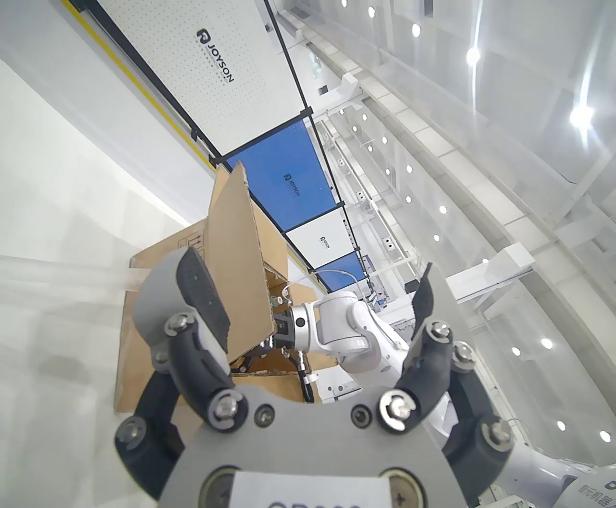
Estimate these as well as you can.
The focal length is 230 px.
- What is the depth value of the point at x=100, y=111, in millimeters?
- 1238 millimeters
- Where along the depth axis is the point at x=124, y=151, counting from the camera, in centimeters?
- 132.3 centimeters
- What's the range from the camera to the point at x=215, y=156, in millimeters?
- 2408 millimeters
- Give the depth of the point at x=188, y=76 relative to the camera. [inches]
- 71.8 inches
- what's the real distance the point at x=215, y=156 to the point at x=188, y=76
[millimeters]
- 726 millimeters
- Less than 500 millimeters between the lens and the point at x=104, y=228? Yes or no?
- yes
